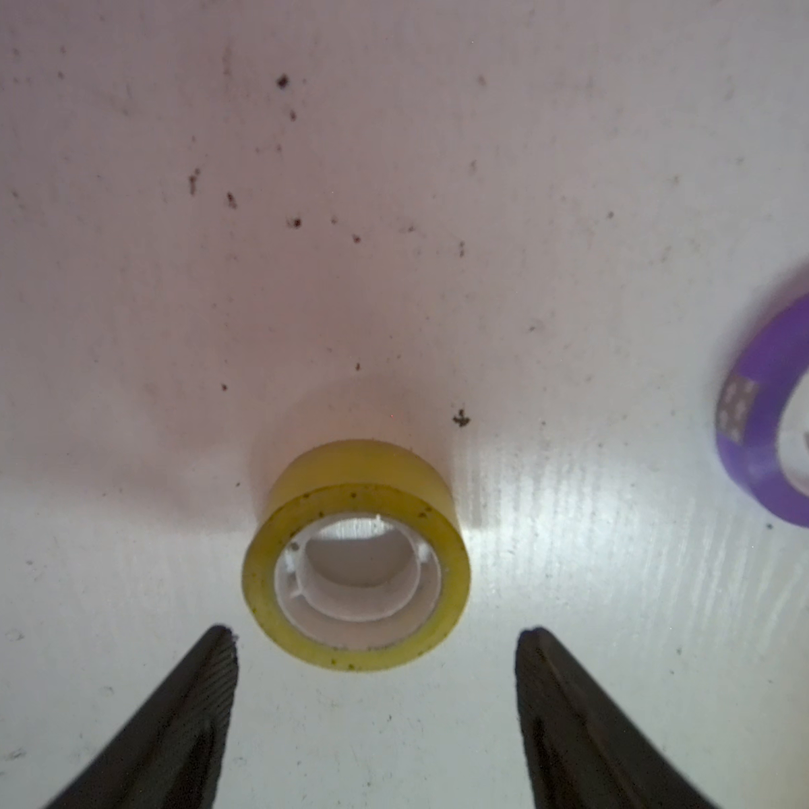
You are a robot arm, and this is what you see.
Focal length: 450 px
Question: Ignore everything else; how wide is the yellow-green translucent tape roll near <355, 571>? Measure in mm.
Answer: 46 millimeters

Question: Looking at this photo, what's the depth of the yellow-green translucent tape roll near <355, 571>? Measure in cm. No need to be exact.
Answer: 12 centimeters

